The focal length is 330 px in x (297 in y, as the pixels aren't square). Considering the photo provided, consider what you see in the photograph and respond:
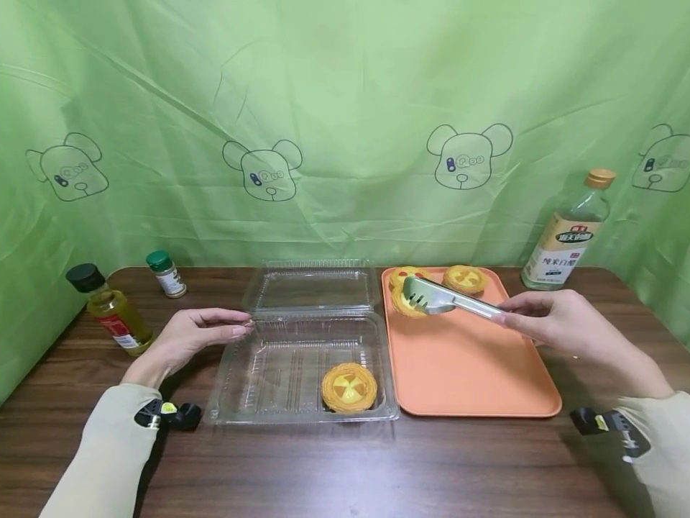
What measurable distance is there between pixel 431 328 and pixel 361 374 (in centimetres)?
16.9

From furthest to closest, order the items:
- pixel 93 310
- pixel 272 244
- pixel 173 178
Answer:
pixel 272 244 → pixel 173 178 → pixel 93 310

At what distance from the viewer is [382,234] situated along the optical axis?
24.81 inches

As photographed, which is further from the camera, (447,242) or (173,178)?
(447,242)

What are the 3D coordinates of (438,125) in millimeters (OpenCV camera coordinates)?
(135, -215, 488)

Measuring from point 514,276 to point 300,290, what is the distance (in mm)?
411

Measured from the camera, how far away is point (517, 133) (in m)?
0.49

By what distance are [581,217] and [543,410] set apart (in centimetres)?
31.5

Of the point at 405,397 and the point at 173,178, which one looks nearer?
the point at 405,397

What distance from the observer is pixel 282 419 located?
1.434ft

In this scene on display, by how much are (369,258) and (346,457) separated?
37.4 centimetres

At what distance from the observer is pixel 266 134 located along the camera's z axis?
0.49 metres

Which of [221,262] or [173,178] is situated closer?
[173,178]

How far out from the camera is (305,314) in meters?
0.55

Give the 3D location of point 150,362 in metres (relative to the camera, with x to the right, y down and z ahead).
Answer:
(-0.248, 0.146, 0.420)

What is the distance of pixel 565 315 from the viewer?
0.39 meters

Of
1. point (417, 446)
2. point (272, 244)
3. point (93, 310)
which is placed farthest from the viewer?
point (272, 244)

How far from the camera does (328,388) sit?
43.7 cm

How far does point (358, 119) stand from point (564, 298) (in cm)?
37.1

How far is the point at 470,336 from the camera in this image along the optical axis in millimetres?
546

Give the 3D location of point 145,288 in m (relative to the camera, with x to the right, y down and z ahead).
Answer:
(-0.412, 0.068, 0.680)

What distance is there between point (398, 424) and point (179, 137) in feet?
1.78

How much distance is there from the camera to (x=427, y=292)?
19.50 inches
